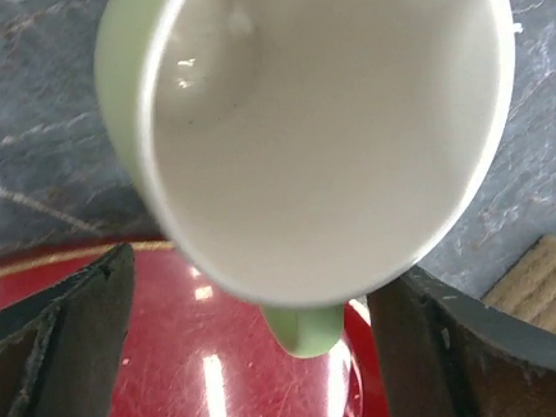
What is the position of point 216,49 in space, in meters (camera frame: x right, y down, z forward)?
(-0.020, -0.053, 0.164)

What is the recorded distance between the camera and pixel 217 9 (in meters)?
0.159

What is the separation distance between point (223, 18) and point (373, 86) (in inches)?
2.41

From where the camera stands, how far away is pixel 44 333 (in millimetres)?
88

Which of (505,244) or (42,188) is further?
(505,244)

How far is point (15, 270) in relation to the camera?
0.490 ft

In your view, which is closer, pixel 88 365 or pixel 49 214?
pixel 88 365

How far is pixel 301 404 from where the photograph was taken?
266 millimetres

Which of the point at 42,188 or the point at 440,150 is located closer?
the point at 440,150

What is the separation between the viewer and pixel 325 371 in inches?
10.43

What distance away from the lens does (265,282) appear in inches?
4.24

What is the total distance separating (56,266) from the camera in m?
0.165

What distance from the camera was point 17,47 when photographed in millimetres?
151

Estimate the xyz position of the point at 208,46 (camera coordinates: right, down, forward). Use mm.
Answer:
(-23, -54, 163)

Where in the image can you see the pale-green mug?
[311, 101]

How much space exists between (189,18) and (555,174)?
24.0 centimetres

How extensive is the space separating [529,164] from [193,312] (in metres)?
0.202

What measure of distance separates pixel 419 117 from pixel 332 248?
3.8 cm
